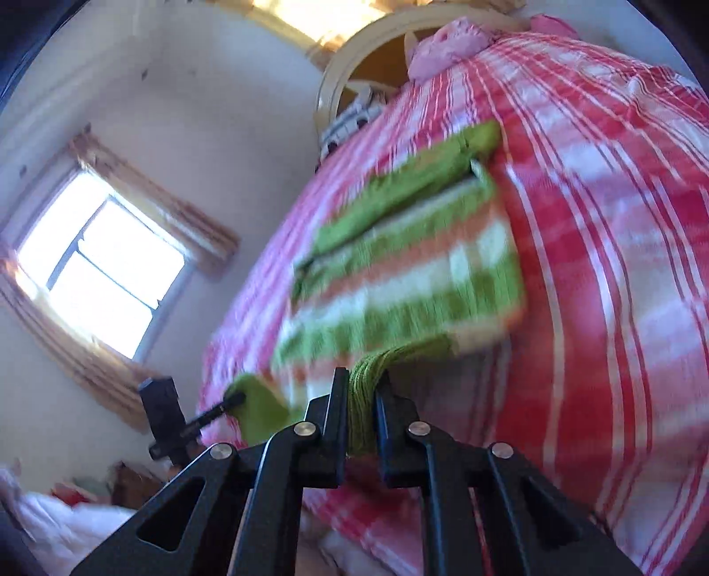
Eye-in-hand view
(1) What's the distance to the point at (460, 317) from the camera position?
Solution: 8.3 in
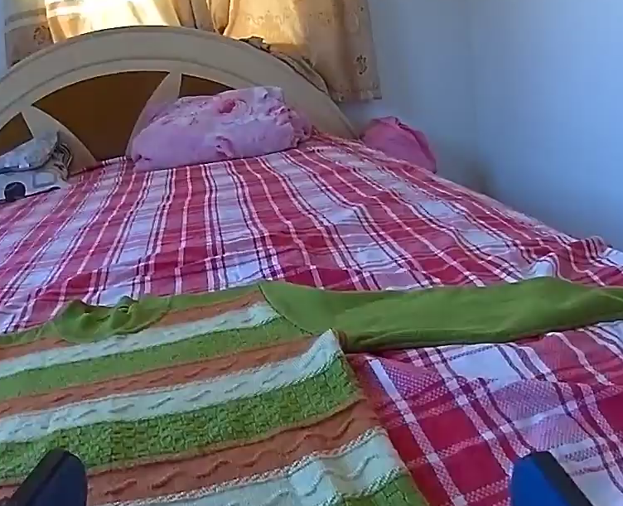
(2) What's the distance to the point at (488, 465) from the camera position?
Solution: 11.0 in
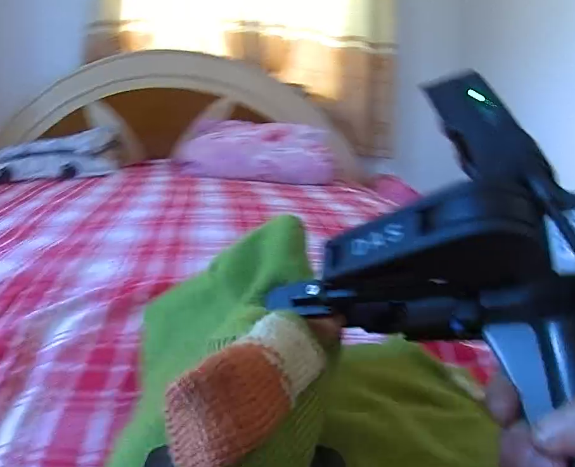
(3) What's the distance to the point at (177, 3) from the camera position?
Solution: 60.6 in
